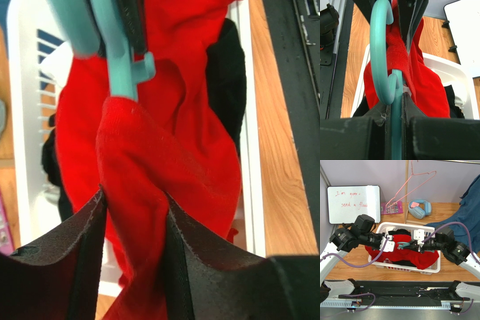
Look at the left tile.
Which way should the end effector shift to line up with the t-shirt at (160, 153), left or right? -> My answer: right.
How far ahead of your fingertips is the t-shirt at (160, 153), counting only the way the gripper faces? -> Around 1.5 centimeters forward.
